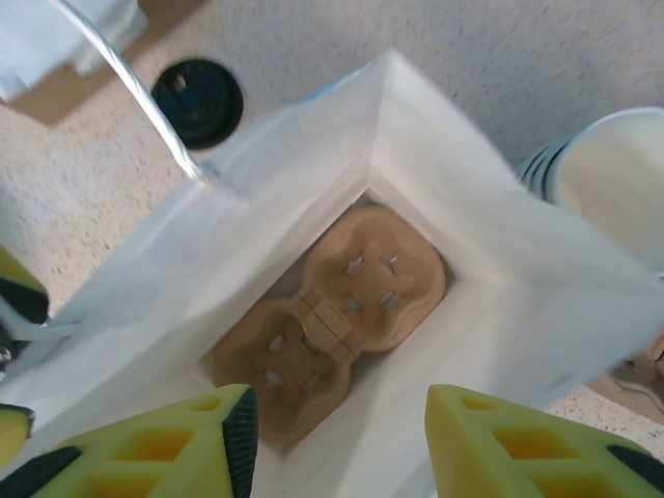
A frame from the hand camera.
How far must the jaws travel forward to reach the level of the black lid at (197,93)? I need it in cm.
around 33.7 centimeters

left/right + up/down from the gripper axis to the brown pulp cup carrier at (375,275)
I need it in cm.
right 3.4 centimeters / down 10.6 centimeters

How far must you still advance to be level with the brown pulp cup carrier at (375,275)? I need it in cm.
around 24.9 centimeters

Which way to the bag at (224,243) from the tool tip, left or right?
left

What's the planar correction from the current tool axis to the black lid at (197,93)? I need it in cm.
left 13.0 centimeters / up 3.9 centimeters

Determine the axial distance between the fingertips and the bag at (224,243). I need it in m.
around 0.096 meters

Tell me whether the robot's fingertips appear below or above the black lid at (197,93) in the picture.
below

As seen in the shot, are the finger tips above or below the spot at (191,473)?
above

